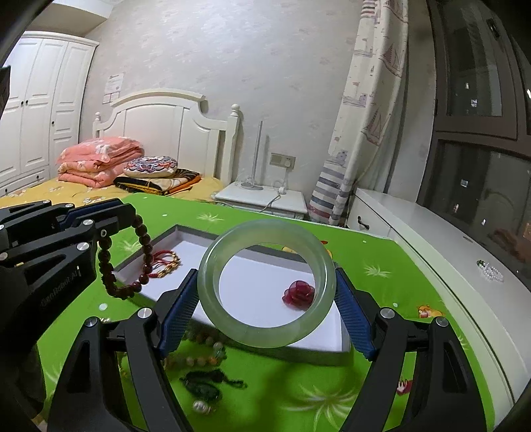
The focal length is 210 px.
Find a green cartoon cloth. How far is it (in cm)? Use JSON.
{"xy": [299, 382], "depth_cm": 15.4}
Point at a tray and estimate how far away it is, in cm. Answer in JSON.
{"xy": [252, 282], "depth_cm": 28.7}
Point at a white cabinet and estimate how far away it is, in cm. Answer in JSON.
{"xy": [431, 233], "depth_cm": 44.9}
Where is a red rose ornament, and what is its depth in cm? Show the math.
Position in the image: (299, 294)
Edge pixels: (293, 308), (305, 281)
Size in the image = sqrt((305 - 293)**2 + (308 - 281)**2) = 30 px
Actual size ~ 3.9 cm
Distance = focal length * actual size / size in the image = 210 * 3.9 / 30 = 27.3 cm
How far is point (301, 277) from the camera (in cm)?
31.3
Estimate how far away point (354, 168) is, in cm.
86.3
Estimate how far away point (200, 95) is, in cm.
123.5
